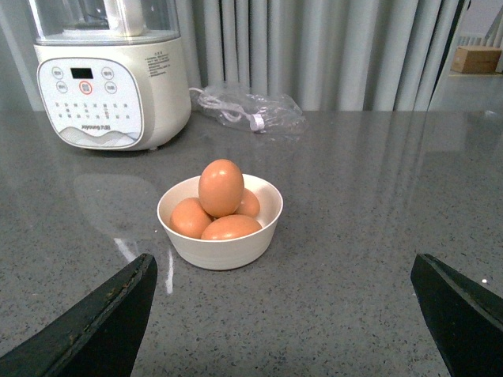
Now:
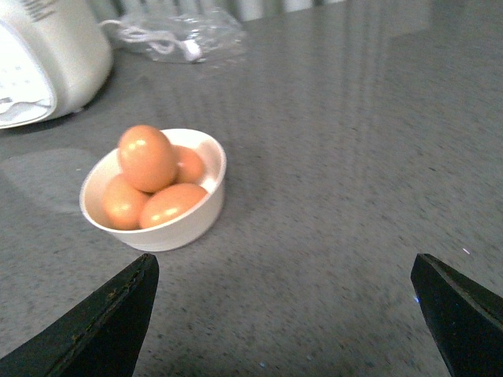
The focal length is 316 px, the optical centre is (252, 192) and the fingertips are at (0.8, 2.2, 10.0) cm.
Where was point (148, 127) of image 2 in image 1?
[231, 163]
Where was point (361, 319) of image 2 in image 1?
[388, 365]
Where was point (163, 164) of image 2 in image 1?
[233, 196]
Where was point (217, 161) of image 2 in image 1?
[273, 205]
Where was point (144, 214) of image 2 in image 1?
[206, 230]
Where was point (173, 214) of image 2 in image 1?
[230, 236]
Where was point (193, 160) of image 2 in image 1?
[252, 201]
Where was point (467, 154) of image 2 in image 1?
[497, 248]
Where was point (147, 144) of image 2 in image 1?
[226, 175]
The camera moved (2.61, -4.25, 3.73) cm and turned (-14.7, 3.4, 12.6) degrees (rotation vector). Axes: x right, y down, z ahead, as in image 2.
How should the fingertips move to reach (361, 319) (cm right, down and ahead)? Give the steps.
In image 1: (388, 365)
Lens distortion: small
Corrected for the turn = (388, 365) rotated by (14.7, -3.4, -12.6) degrees = (378, 241)
Parallax in y = 241 − 319 = -78 px
Pixels from centre = 241 − 192 = 49 px
Depth = (focal length × move down − pixels from centre × move ahead) / parallax = (316 × (-4.25) − 49 × 3.73) / (-78) = (-1343 − 182.77) / (-78) = -1525.77 / (-78) = 19.6 cm
Right of the camera ≈ 6.7 cm
Down from the camera ≈ 8.0 cm
From the fingertips = (right, down, depth) − fingertips = (6.7, 8.0, 19.6) − (0.8, 2.2, 10.0) = (5.9, 5.8, 9.6) cm
Between the fingers? no
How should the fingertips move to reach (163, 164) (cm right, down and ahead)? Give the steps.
In image 1: (233, 196)
Lens distortion: small
Corrected for the turn = (233, 196) rotated by (14.7, -3.4, -12.6) degrees = (206, 120)
Parallax in y = 120 − 164 = -44 px
Pixels from centre = 120 − 192 = -72 px
Depth = (focal length × move down − pixels from centre × move ahead) / parallax = (316 × (-4.25) − (-72) × 3.73) / (-44) = (-1343 − (-268.56)) / (-44) = -1074.44 / (-44) = 24.4 cm
Right of the camera = (x − centre x) × depth / focal length = (163 − 252) × 24.4 / 316 = -6.9 cm
Down from the camera = (y − centre y) × depth / focal length = (164 − 192) × 24.4 / 316 = -2.2 cm
From the fingertips = (right, down, depth) − fingertips = (-6.9, -2.2, 24.4) − (0.8, 2.2, 10.0) = (-7.7, -4.4, 14.4) cm
Between the fingers? no
